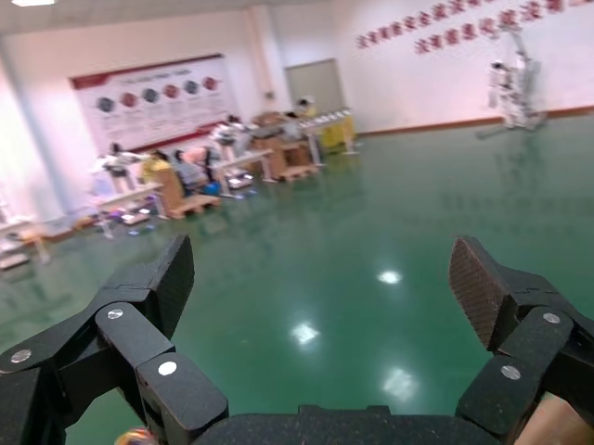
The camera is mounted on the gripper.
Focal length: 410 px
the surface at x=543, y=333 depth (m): 0.096
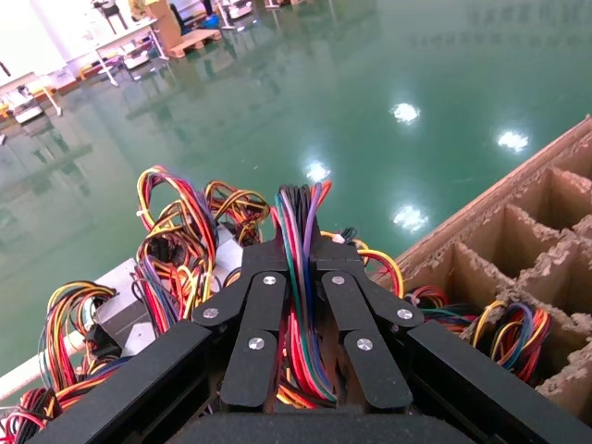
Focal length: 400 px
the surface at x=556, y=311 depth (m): 0.358
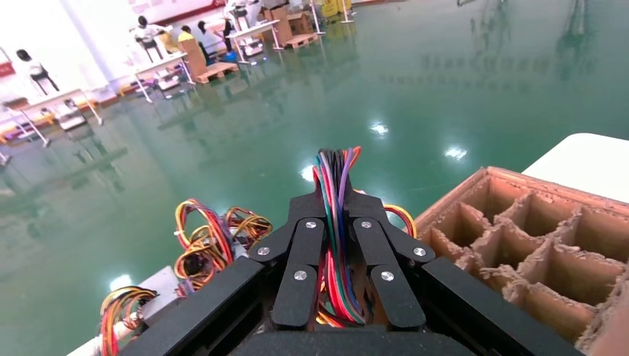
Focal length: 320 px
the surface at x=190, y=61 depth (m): 5.979
